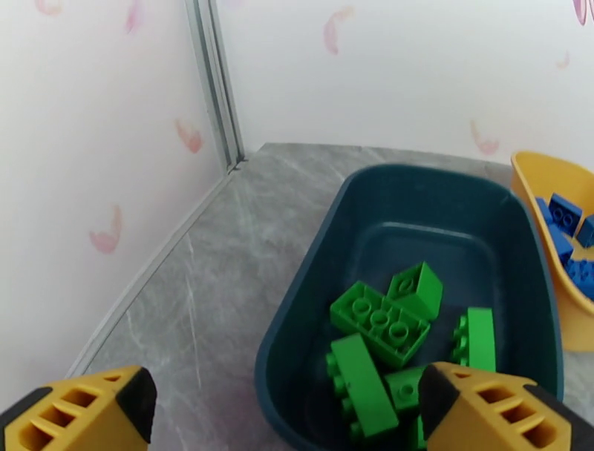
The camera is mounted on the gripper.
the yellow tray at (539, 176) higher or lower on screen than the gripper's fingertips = Higher.
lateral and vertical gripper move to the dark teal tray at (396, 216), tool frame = 0.101 m to the right and 0.033 m down.
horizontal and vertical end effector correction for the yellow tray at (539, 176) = 0.302 m to the right and 0.018 m up.
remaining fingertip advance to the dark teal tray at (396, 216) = 0.201 m.
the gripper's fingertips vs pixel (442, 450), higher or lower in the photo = Higher.
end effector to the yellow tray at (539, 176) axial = 0.215 m.
